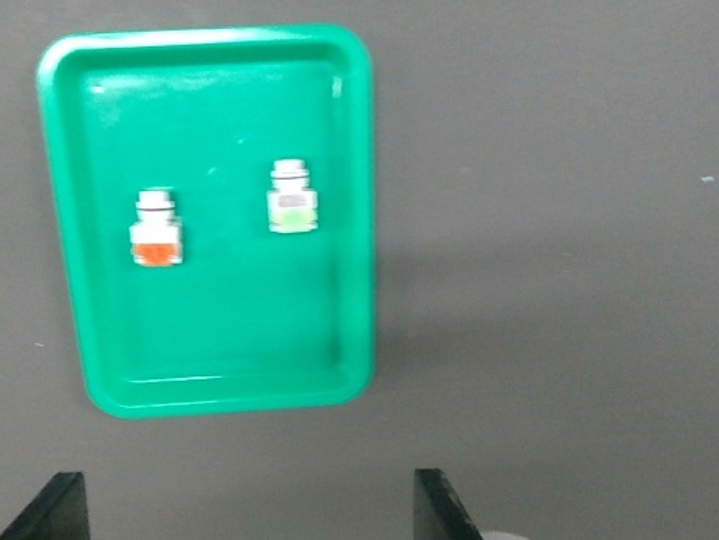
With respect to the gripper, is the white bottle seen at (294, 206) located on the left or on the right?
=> Right!
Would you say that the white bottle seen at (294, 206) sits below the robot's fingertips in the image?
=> No.
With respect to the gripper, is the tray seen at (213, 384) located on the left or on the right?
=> Left!
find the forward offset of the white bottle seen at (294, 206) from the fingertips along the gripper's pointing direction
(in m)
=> Approximately 0.323 meters.
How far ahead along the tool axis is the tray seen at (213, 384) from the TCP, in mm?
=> The tray seen at (213, 384): 373 millimeters.
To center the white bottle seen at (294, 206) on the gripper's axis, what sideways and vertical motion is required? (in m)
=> Move 0.015 meters to the right and 0.110 meters up.
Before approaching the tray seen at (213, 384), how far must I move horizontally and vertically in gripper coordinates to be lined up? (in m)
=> In the gripper frame, pointing the fingers straight at the tray seen at (213, 384) calls for a shift of 0.062 meters to the left and 0.056 meters down.
